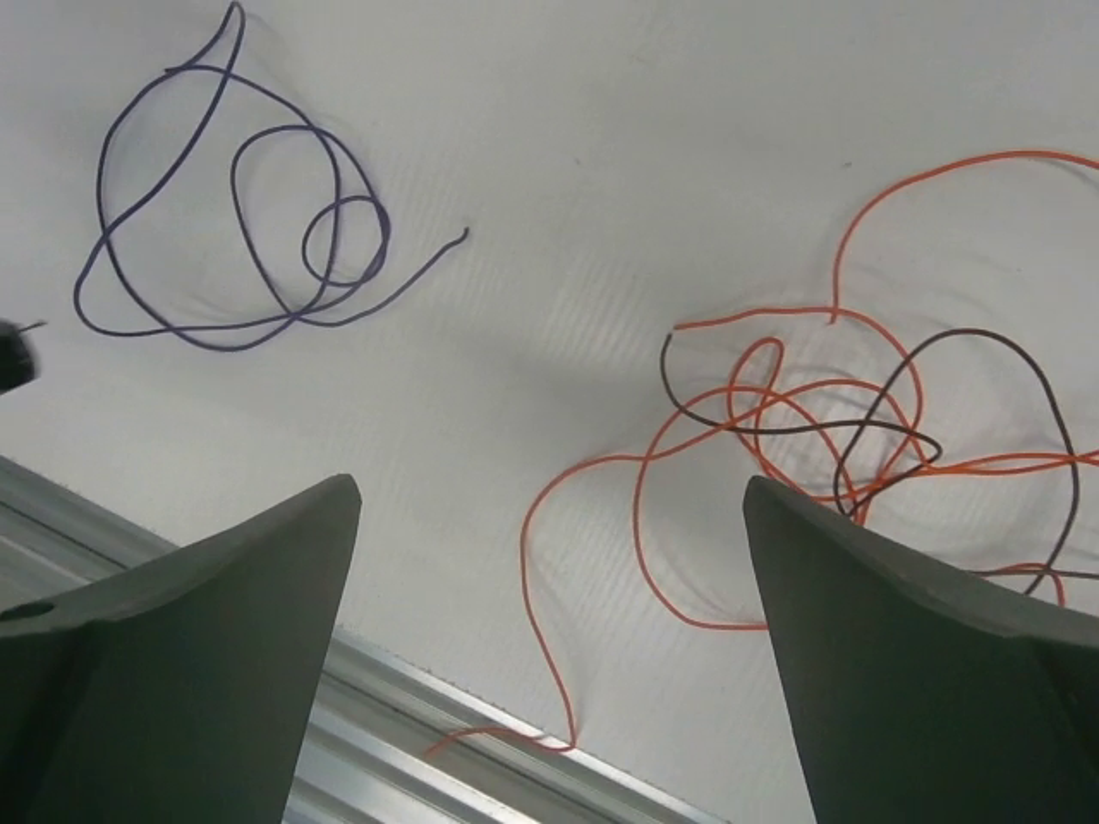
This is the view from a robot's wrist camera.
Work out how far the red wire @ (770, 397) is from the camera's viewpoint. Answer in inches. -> approx. 10.5 inches
